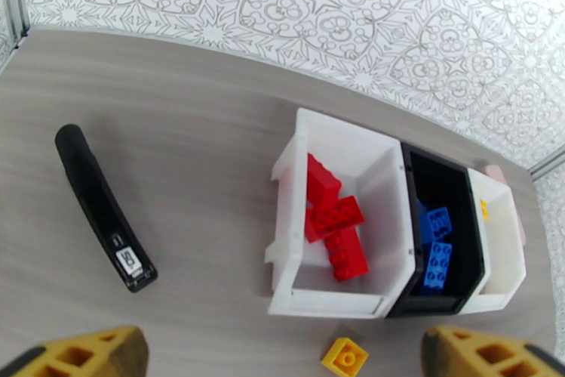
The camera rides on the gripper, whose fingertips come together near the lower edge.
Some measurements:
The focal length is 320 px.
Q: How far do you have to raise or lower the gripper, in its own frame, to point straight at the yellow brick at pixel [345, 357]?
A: 180 mm down
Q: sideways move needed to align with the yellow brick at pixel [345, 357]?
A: 64 mm right
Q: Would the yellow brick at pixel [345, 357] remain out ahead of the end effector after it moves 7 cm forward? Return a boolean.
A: True
